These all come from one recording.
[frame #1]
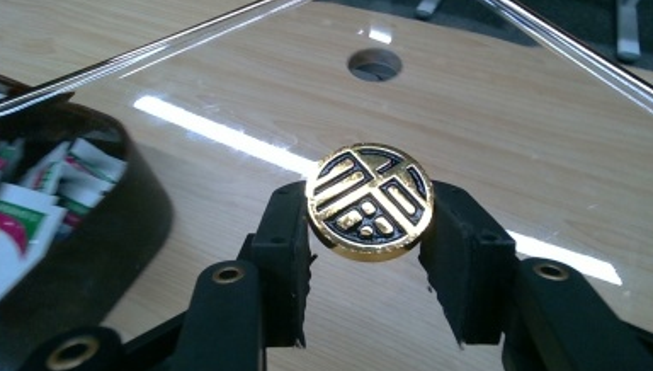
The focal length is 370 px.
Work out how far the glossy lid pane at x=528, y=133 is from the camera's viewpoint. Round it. 11 in
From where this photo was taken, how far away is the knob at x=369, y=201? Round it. 4 in
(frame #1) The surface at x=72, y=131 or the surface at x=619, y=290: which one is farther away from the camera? the surface at x=72, y=131
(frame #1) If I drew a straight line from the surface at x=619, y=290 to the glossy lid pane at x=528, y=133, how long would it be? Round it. 5 in
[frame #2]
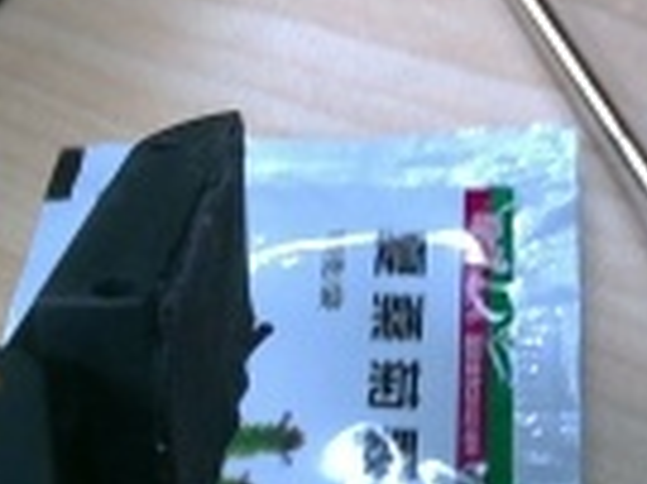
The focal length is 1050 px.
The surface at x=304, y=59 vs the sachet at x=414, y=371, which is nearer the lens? the sachet at x=414, y=371
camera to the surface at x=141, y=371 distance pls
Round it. 3 in
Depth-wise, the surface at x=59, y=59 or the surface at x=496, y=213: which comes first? the surface at x=496, y=213
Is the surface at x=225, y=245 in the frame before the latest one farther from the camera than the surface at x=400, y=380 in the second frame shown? yes
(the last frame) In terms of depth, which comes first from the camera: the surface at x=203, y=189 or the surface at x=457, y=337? the surface at x=203, y=189
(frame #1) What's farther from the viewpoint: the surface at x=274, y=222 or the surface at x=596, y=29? the surface at x=596, y=29
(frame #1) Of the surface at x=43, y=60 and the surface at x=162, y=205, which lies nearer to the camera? the surface at x=162, y=205
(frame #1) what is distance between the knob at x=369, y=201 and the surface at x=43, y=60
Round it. 16 in
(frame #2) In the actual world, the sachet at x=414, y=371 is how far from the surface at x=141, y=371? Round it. 3 in
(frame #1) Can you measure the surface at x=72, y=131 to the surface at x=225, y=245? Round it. 5 in
